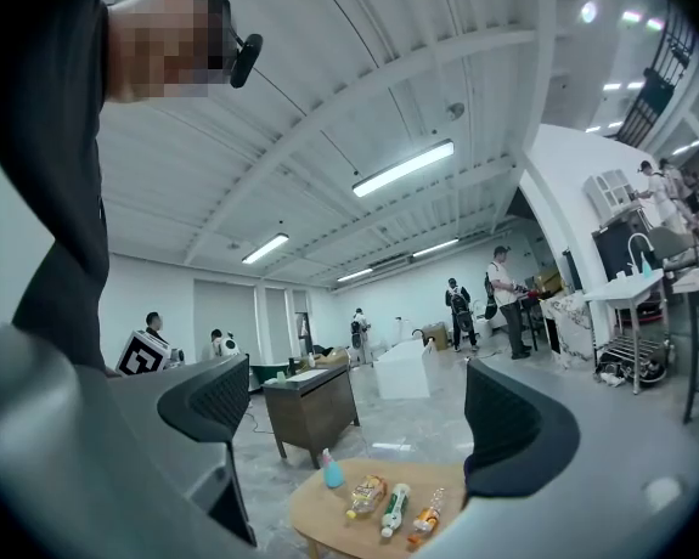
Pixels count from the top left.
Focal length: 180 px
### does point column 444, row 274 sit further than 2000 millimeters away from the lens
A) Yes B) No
A

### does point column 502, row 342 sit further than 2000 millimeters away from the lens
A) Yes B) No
A

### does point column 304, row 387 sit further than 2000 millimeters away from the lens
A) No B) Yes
A

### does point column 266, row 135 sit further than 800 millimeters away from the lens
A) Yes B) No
A

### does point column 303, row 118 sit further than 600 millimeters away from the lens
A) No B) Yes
B

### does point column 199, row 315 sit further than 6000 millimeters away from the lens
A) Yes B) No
B

